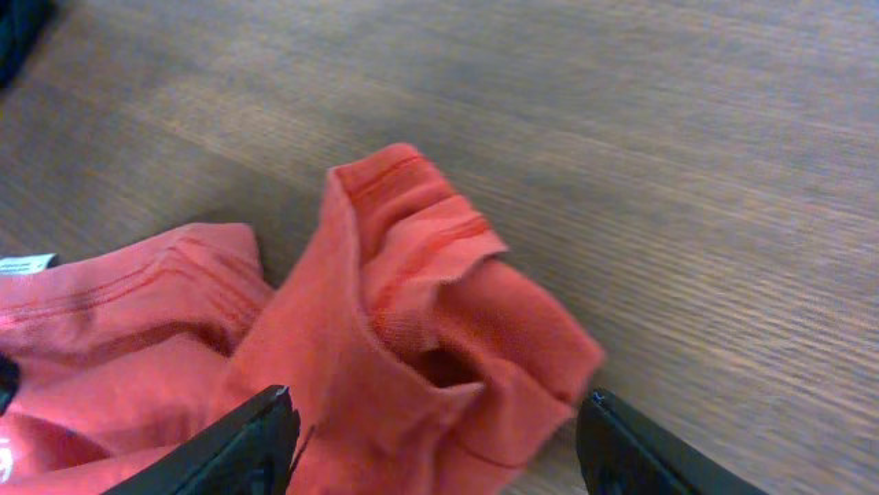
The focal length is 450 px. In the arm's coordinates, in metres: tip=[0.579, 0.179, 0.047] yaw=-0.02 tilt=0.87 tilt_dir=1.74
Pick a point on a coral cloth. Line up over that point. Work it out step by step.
Coral cloth: pixel (434, 362)
Where the gripper would land: (457, 417)
Offset right in the picture ≈ -0.006 m
Offset up in the picture ≈ 0.015 m
Picture right, in the arm's axes = (cos(yaw), sin(yaw)) = (cos(-0.02), sin(-0.02)) = (1.000, -0.020)
Picture up, in the arm's axes = (-sin(yaw), cos(yaw)) = (0.020, 1.000)
Move = offset right · picture right + offset up · picture up = -0.006 · (1.000, -0.020) + 0.015 · (0.020, 1.000) = (-0.006, 0.015) m
Goal = tip + move = (0.579, 0.179) + (-0.006, 0.015) = (0.573, 0.194) m
Length of the move = √((-0.006)² + 0.015²) = 0.016 m
Lined up before moving (within 0.02 m)? 0.016 < 0.02, so yes
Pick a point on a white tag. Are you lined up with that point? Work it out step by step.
White tag: pixel (22, 266)
Where the gripper would land: (457, 417)
Offset right in the picture ≈ -0.216 m
Offset up in the picture ≈ 0.071 m
Picture right, in the arm's axes = (cos(yaw), sin(yaw)) = (cos(-0.02), sin(-0.02)) = (1.000, -0.020)
Picture up, in the arm's axes = (-sin(yaw), cos(yaw)) = (0.020, 1.000)
Move = offset right · picture right + offset up · picture up = -0.216 · (1.000, -0.020) + 0.071 · (0.020, 1.000) = (-0.215, 0.075) m
Goal = tip + move = (0.579, 0.179) + (-0.215, 0.075) = (0.364, 0.254) m
Length of the move = √((-0.215)² + 0.075²) = 0.228 m
Lined up (within 0.02 m)? 0.228 ≥ 0.02, so no
